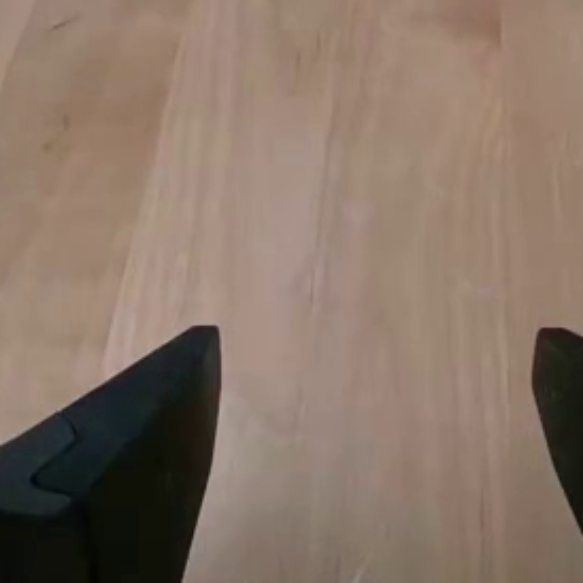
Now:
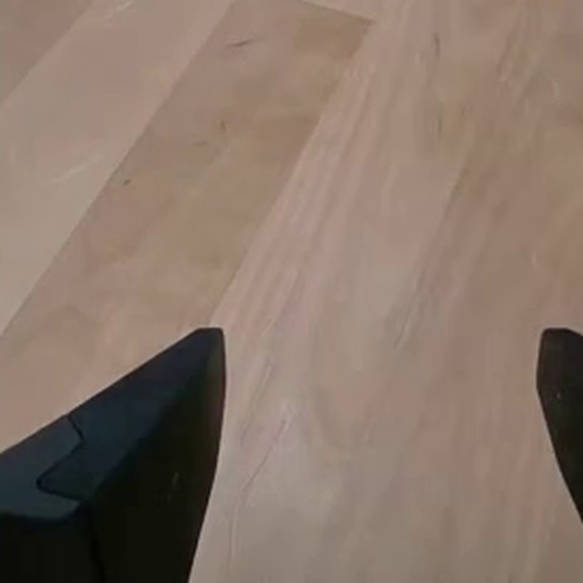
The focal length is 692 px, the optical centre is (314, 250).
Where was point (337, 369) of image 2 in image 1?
[255, 350]
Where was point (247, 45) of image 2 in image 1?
[70, 23]
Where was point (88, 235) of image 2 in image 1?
out of view
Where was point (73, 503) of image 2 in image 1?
on the gripper
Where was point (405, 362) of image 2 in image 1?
[323, 323]
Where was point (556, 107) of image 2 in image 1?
[412, 13]
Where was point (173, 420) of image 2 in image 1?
on the gripper
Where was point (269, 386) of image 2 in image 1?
hidden
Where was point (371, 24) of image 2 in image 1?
out of view
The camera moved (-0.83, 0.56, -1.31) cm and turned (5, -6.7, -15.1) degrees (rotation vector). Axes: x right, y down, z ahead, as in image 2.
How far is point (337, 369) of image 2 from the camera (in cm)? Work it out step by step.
Same point in image 1: (255, 350)
Lens distortion: small
Corrected for the turn = (255, 350) rotated by (-5, 6.7, 15.1) degrees = (303, 403)
Disparity in x = 303 - 337 = -34 px
Pixels from centre = 303 - 314 = -11 px
Depth = (focal length × move right - pixels from centre × move ahead) / disparity = (692 × (-0.83) - (-11) × (-1.31)) / (-34) = (-574.36 - 14.41) / (-34) = -588.77 / (-34) = 17.3 cm
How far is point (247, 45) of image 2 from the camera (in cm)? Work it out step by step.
Same point in image 1: (70, 23)
Lens distortion: small
Corrected for the turn = (70, 23) rotated by (-5, 6.7, 15.1) degrees = (217, 51)
Disparity in x = 217 - 247 = -30 px
Pixels from centre = 217 - 314 = -97 px
Depth = (focal length × move right - pixels from centre × move ahead) / disparity = (692 × (-0.83) - (-97) × (-1.31)) / (-30) = (-574.36 - 127.07) / (-30) = -701.43 / (-30) = 23.4 cm
